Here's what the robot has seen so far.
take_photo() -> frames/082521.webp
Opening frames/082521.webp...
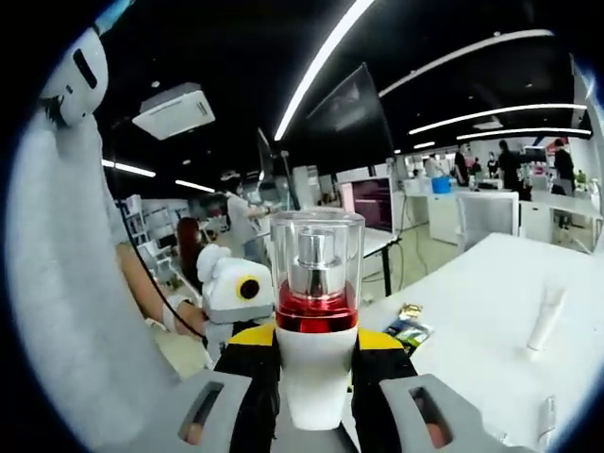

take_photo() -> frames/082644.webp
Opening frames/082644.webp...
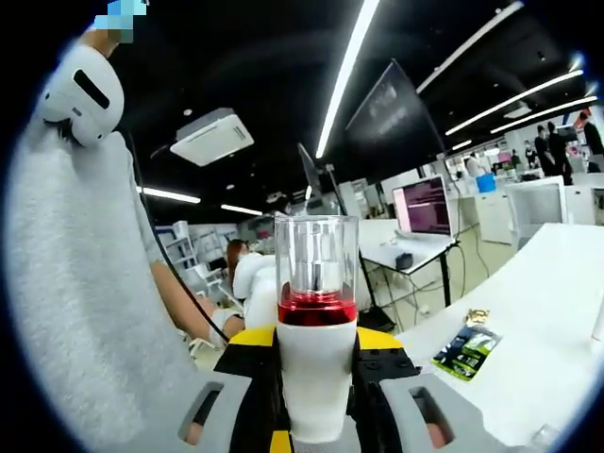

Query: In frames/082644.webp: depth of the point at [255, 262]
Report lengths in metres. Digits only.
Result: 0.17
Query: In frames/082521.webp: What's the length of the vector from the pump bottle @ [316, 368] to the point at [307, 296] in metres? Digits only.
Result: 0.04
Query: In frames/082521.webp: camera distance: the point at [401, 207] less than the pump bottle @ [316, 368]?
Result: no
